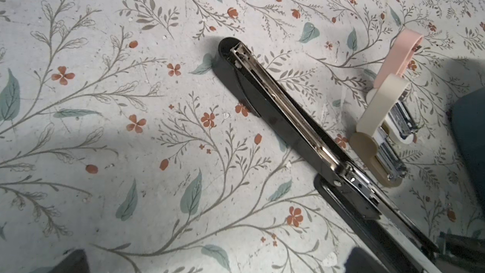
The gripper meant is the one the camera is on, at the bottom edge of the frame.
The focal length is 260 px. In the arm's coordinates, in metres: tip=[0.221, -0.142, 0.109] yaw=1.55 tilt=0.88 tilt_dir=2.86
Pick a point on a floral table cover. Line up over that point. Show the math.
Floral table cover: pixel (47, 124)
Going straight down, the gripper lands at: (172, 245)
Gap right in the picture ≈ -0.091 m
Gap up in the picture ≈ 0.073 m
Picture right, in the arm's axes = (cos(yaw), sin(yaw)) = (cos(1.55), sin(1.55)) = (0.021, 1.000)
Picture up, in the arm's axes = (-sin(yaw), cos(yaw)) = (-1.000, 0.021)
Move = gap right · picture right + gap up · picture up = -0.091 · (0.021, 1.000) + 0.073 · (-1.000, 0.021) = (-0.075, -0.089) m
Target = tip + move = (0.221, -0.142) + (-0.075, -0.089) = (0.146, -0.231) m
Distance to move = √((-0.075)² + (-0.089)²) = 0.116 m
Already lined up (within 0.02 m)? 0.116 ≥ 0.02, so no
